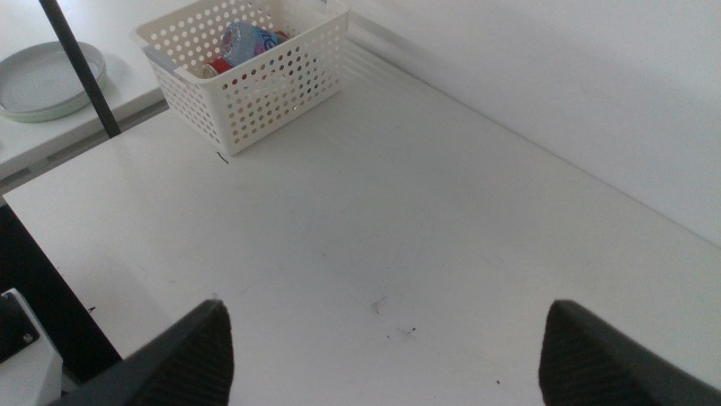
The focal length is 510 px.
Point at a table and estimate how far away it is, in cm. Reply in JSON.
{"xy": [452, 226], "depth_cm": 68.4}
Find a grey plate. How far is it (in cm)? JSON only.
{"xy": [51, 78], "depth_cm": 85.0}
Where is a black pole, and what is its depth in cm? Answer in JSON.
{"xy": [83, 73], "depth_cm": 68.5}
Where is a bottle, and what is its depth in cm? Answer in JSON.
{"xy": [245, 41], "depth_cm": 77.7}
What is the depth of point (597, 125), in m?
0.691
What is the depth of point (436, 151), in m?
0.770
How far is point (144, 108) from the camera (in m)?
0.861
